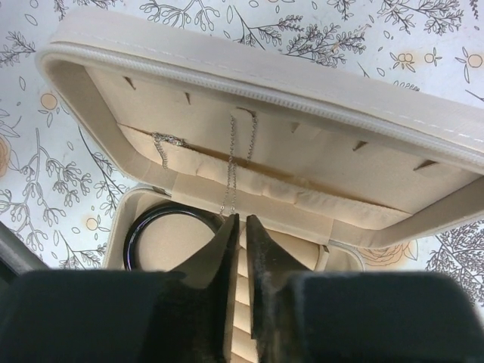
If this photo were placed immediately to the left of another photo, would the beige jewelry box at (365, 162) be closer to the join than to this photo's outer edge?
yes
Would pulling the floral table cover at (420, 45) to the left bring it closer to the centre of the photo?
yes
